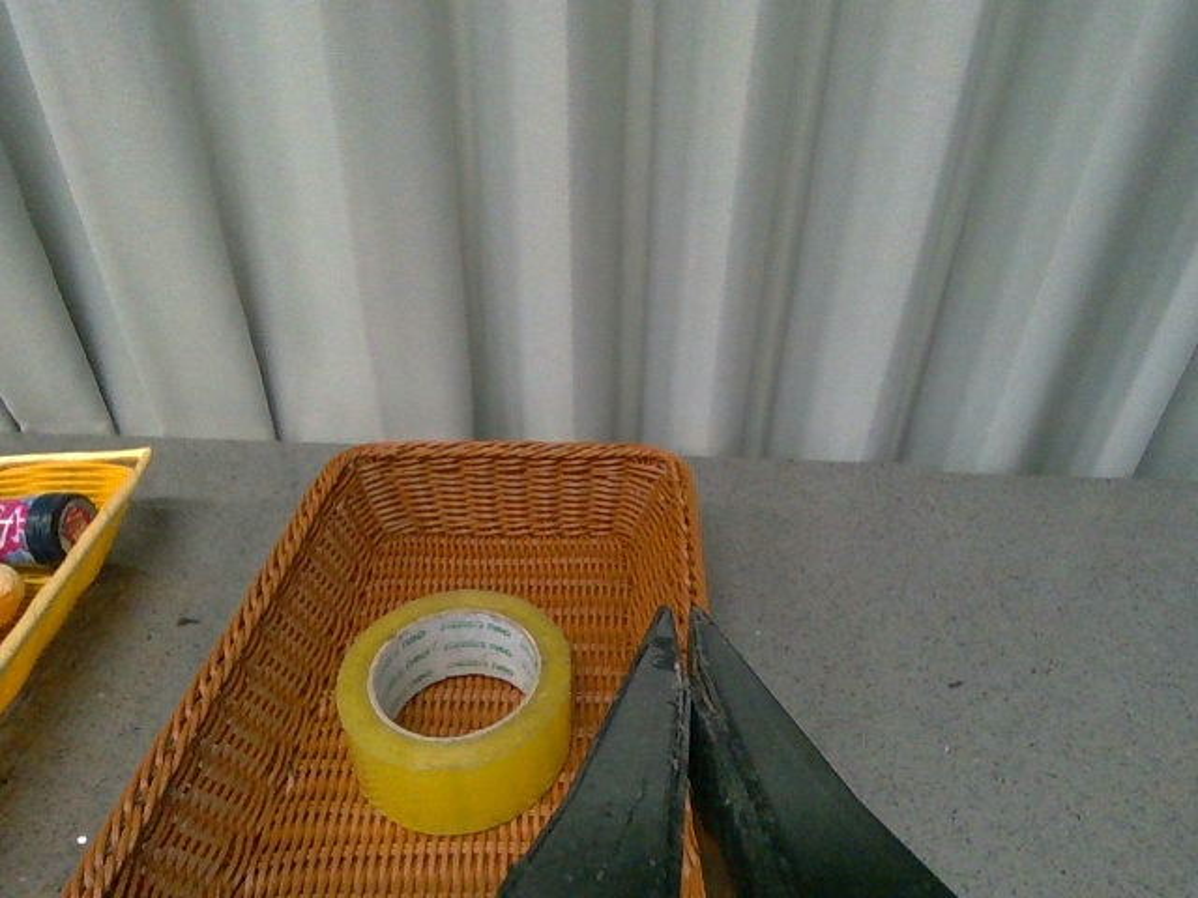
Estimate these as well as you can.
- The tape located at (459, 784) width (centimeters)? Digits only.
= 10.3
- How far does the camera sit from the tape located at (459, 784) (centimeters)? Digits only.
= 31.7
